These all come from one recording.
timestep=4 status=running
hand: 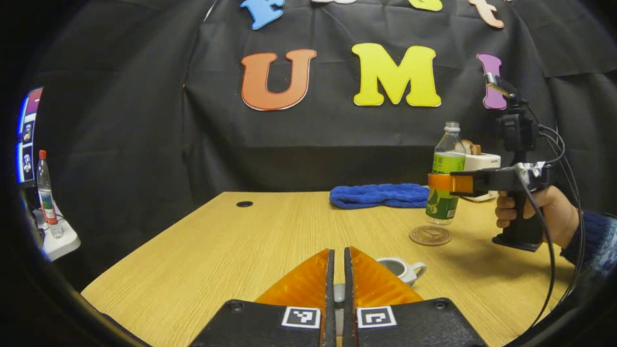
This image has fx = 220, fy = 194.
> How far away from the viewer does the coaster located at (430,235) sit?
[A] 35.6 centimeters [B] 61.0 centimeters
A
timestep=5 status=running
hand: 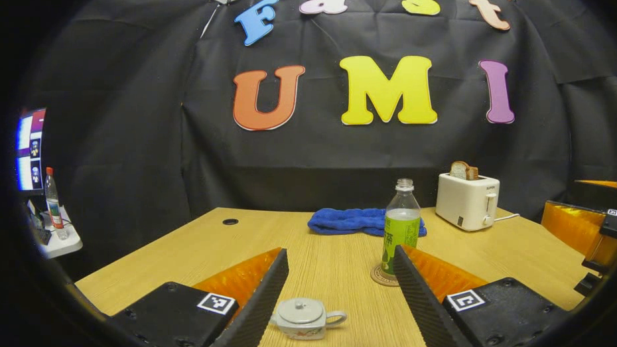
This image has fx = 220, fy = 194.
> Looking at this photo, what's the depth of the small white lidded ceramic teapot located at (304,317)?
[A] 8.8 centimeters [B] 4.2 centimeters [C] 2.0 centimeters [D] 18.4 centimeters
D
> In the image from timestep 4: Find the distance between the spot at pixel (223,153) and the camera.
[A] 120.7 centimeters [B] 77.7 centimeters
B
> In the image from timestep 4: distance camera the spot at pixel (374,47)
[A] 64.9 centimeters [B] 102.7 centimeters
A
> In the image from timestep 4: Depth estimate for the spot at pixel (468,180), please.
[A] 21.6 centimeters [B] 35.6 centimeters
A
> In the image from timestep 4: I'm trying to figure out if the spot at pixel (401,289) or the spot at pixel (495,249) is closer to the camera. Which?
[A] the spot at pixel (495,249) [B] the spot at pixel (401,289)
B
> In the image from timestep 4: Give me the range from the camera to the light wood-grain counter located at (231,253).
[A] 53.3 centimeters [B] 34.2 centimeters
B
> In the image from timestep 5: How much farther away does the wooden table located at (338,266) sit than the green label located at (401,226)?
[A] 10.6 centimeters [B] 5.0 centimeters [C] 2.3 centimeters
A
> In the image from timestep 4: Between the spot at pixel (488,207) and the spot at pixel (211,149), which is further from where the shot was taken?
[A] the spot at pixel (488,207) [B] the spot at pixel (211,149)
B
